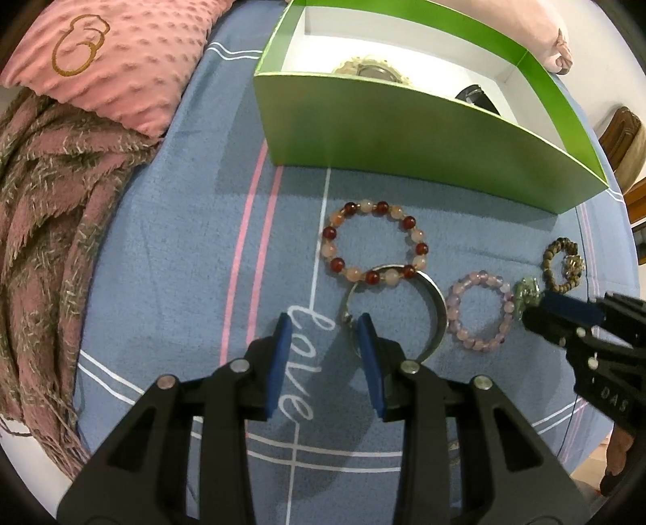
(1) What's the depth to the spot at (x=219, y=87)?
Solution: About 16.7 centimeters.
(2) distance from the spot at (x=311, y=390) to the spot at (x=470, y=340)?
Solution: About 10.2 centimeters.
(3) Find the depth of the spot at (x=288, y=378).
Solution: About 12.3 centimeters.
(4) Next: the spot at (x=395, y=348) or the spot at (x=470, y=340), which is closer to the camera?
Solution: The spot at (x=395, y=348).
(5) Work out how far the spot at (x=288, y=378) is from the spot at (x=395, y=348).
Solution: About 6.4 centimeters.
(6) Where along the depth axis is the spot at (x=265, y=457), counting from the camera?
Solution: About 10.9 centimeters.
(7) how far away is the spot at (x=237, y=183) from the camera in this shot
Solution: About 14.7 centimeters.
